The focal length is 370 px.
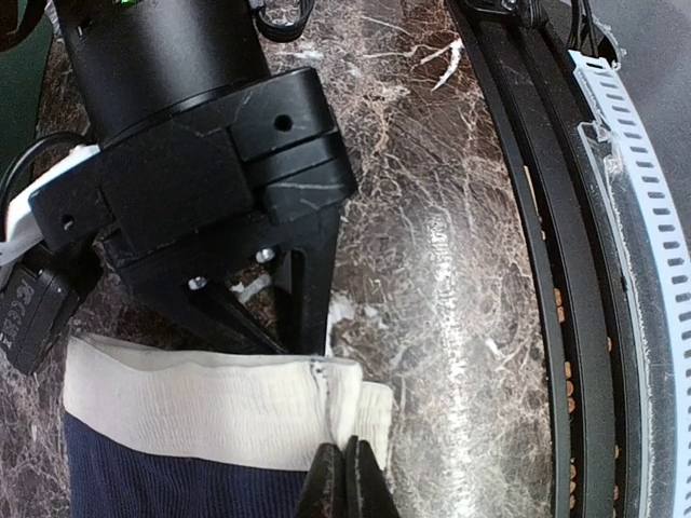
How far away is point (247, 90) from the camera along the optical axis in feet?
0.232

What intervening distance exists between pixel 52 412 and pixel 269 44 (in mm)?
243

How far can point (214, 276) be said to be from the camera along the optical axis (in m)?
0.096

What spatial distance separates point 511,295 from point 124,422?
0.591 ft

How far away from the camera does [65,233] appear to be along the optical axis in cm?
7.3

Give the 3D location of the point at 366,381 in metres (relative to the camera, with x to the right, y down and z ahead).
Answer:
(0.012, 0.049, 0.145)

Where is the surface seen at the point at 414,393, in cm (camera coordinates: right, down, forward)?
(3.2, 5.5, 14.4)

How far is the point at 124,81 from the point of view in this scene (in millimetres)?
70

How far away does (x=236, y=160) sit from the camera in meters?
0.076

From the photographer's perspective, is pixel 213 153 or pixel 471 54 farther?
pixel 471 54

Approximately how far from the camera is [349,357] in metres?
0.149

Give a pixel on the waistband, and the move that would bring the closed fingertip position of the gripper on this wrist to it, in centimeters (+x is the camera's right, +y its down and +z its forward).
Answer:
(206, 405), offset (-5.2, 0.1, 3.5)

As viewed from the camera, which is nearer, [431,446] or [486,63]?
[431,446]

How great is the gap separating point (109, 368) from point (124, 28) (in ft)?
0.441

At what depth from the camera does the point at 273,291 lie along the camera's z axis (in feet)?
0.514

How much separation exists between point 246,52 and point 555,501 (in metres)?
0.211

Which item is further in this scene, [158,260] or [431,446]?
[431,446]

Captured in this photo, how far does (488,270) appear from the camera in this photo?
0.159 meters
